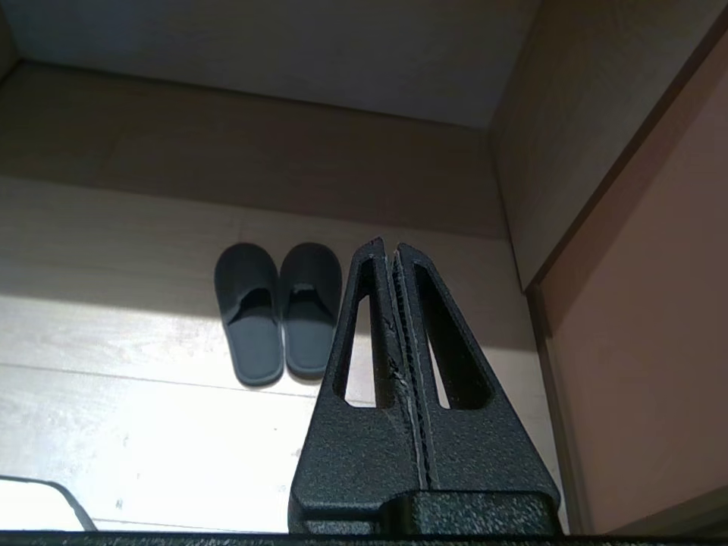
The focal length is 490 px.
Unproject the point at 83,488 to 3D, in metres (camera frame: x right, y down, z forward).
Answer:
(-0.371, 0.285, 0.633)

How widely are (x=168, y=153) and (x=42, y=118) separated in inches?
11.47

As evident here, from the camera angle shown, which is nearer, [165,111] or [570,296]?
[570,296]

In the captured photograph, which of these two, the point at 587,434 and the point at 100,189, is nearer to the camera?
the point at 587,434

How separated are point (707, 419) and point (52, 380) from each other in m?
0.85

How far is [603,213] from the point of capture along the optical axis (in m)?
0.74

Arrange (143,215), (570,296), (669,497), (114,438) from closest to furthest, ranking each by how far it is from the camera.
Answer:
(669,497)
(114,438)
(570,296)
(143,215)

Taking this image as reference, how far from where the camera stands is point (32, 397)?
2.281 ft

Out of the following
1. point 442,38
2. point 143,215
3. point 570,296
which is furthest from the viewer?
point 442,38

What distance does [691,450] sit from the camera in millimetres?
530

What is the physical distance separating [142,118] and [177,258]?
1.367 feet

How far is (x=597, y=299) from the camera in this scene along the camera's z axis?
0.73 m

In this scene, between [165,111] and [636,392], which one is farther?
[165,111]

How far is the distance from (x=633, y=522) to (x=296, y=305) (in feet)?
1.83

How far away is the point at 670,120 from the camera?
623mm

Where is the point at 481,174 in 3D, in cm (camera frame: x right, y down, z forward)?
(27.6, -22.9, 115.0)

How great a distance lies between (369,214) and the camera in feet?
3.34

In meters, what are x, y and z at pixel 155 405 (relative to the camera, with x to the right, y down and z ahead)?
(-0.308, 0.196, 0.718)

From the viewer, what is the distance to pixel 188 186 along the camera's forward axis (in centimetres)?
98.9

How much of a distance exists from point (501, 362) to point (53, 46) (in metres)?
1.21

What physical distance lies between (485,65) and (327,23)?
0.37m

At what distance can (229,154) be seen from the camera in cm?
106.6

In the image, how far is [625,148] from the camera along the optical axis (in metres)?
0.69
